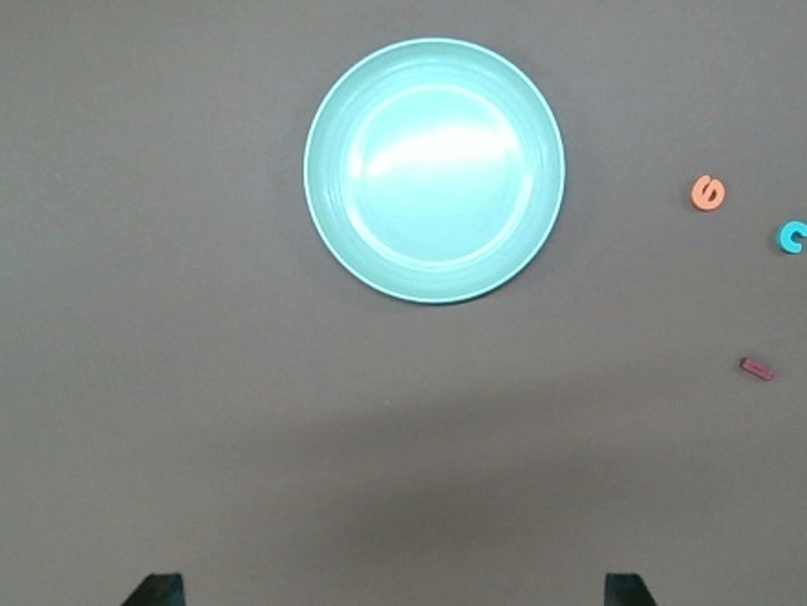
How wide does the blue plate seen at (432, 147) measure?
7.8 inches.

